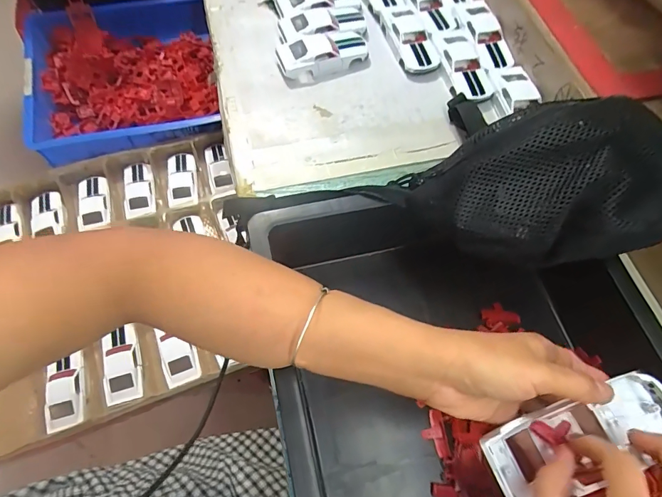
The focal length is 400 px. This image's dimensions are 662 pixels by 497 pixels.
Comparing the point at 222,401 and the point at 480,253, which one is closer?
the point at 480,253

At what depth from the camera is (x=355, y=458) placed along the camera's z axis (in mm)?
352

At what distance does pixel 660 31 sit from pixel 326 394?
57.3 centimetres

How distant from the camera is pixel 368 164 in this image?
499mm

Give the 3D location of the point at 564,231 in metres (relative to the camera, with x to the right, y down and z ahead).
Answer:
(0.180, -0.013, 0.309)

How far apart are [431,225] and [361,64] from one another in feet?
1.095

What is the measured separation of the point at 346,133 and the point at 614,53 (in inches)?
12.88

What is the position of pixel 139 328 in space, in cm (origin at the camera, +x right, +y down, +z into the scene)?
(-30.3, 12.7, 63.6)

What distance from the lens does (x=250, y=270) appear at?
0.892 feet

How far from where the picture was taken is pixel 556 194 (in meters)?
0.300

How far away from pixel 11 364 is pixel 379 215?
0.944 ft

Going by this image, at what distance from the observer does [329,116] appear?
53.1cm

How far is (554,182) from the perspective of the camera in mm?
300

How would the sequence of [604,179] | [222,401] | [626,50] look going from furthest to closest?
[222,401] → [626,50] → [604,179]

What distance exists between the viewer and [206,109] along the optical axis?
0.776 m

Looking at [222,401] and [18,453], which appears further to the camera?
[222,401]

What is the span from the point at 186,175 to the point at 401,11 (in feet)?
1.519

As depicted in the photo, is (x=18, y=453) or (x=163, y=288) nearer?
(x=163, y=288)

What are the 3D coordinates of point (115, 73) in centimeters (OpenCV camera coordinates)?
(-45.4, -36.8, 84.5)

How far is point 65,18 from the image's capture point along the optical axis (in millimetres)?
866

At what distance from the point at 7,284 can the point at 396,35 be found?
55.3cm

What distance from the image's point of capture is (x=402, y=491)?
34.1cm

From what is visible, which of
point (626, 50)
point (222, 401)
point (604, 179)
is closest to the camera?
point (604, 179)
